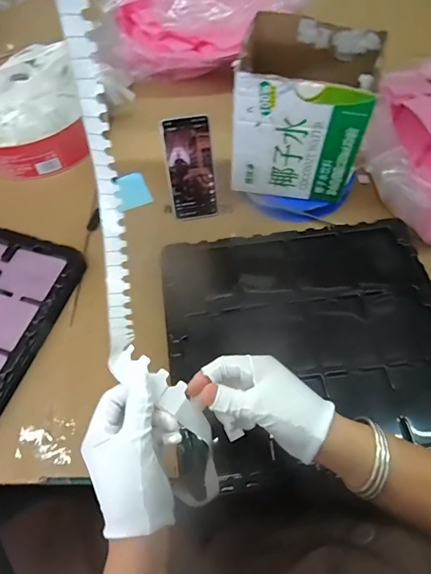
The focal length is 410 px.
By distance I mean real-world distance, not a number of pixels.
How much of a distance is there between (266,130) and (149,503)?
0.483 m

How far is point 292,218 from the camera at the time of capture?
712 mm

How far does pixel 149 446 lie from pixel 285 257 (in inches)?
13.92

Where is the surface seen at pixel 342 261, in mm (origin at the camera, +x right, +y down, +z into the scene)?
(186, -38, 595)

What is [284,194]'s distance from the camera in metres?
0.668

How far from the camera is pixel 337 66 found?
0.599 m

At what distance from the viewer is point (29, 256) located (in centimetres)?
64.3

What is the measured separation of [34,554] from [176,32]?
0.949 metres

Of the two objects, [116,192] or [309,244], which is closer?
[116,192]

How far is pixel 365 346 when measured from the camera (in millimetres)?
524

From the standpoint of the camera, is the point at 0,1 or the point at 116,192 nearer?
the point at 116,192

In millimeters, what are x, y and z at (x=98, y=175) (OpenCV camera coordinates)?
(-150, -143, 518)

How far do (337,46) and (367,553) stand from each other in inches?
24.10

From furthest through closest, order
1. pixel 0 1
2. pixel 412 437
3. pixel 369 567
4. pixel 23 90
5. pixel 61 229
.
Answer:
pixel 0 1
pixel 23 90
pixel 61 229
pixel 412 437
pixel 369 567

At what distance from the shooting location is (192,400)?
0.371 metres

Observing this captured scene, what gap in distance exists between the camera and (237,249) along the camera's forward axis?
60.0 centimetres

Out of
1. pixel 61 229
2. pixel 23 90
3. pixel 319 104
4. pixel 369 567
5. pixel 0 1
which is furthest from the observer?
pixel 0 1

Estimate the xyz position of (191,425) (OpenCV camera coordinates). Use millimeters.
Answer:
(-21, 122, 357)

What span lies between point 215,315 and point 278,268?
12.2cm

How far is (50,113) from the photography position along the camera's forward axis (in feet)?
2.339

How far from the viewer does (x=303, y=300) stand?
1.809 ft

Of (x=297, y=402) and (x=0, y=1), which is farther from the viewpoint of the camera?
(x=0, y=1)

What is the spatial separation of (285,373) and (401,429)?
21.3 centimetres
